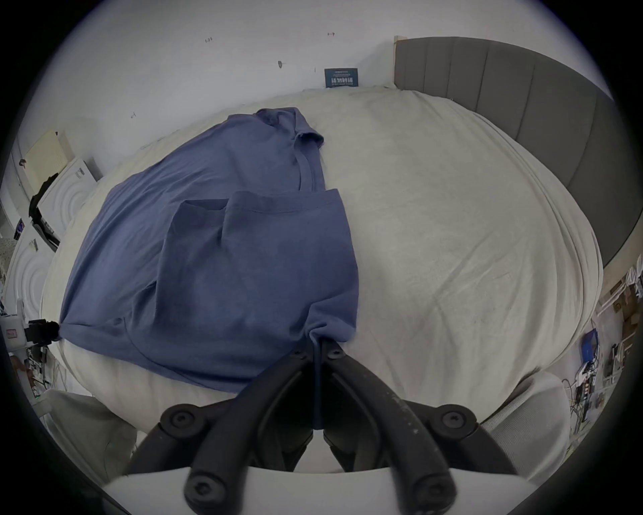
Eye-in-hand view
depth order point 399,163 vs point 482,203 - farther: point 399,163
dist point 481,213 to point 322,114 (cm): 36.2
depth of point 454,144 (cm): 23.1
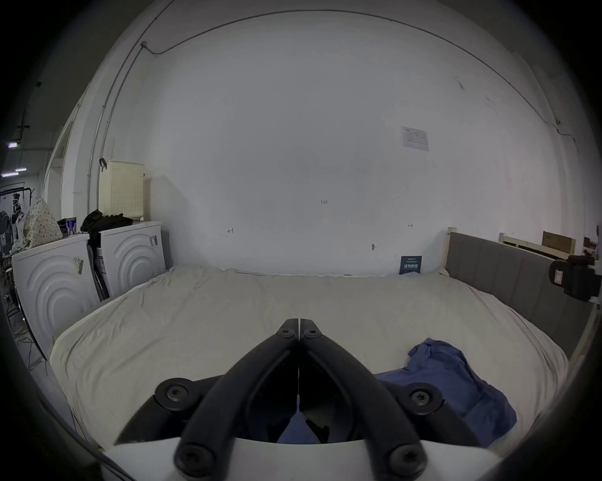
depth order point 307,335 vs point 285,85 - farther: point 285,85
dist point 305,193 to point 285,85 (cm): 85.5
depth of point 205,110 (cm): 103.6
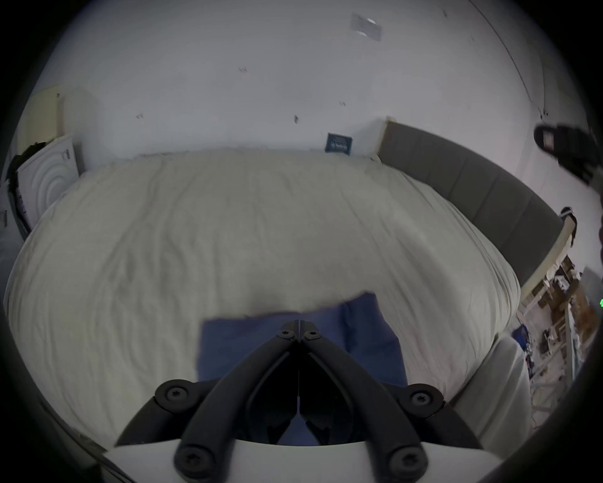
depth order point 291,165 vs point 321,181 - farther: point 291,165
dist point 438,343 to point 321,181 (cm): 51.8
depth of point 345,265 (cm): 29.8
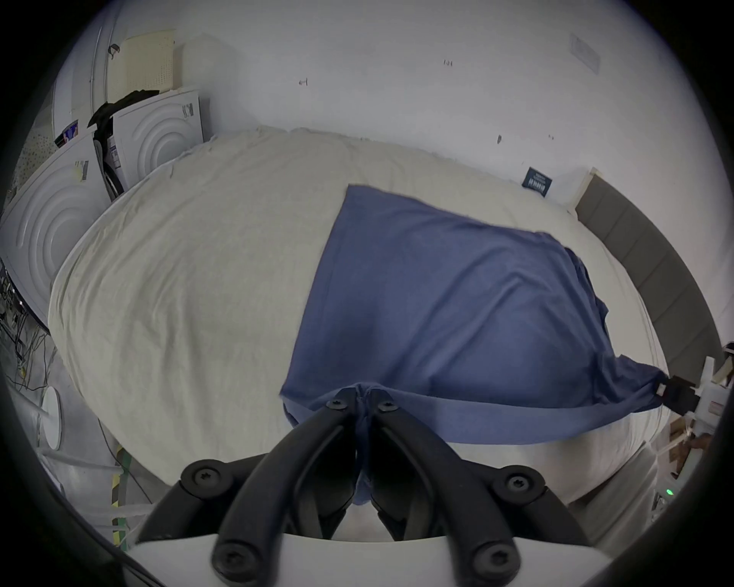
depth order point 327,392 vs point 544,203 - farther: point 544,203
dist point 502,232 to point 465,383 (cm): 34.9
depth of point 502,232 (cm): 39.6
